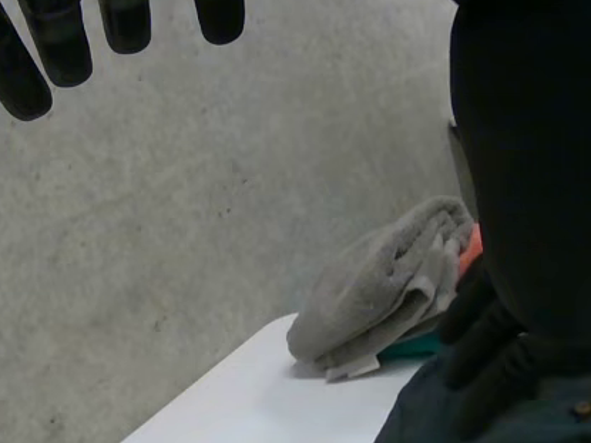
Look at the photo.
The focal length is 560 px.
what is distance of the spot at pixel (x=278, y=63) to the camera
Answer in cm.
I'd estimate 109.6 centimeters.
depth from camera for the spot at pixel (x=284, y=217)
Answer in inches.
41.0 inches from the camera.
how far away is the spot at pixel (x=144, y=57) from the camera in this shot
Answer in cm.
85.2 centimeters from the camera.
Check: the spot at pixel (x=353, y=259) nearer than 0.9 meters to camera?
Yes
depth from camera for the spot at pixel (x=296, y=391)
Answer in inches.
Approximately 26.0 inches.
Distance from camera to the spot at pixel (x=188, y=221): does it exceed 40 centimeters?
Yes
